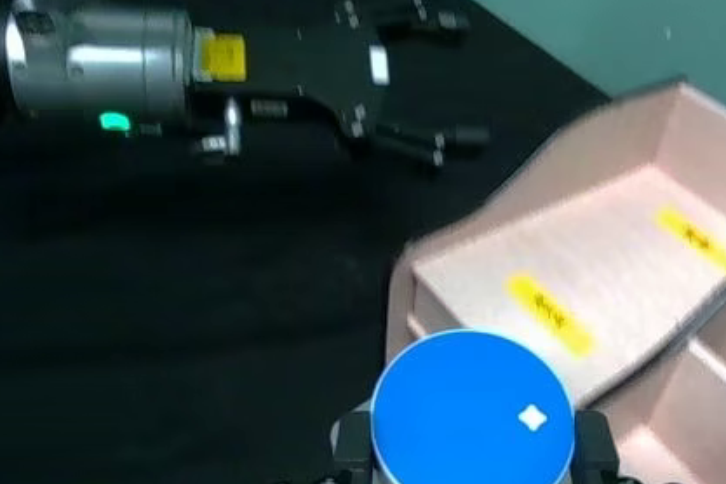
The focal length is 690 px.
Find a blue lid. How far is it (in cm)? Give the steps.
Position in the image: (470, 411)
Endpoints: (373, 426), (573, 426)
Span in pixels = 573 − 373 = 200 px
Real span ≈ 4.5 cm
Distance from the camera = focal length × real span / span in pixels = 690 × 4.5 / 200 = 15.5 cm
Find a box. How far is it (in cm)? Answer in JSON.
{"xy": [660, 194], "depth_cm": 38.5}
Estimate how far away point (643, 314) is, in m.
0.32
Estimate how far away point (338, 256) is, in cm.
44.1
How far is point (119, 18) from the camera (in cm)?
31.6
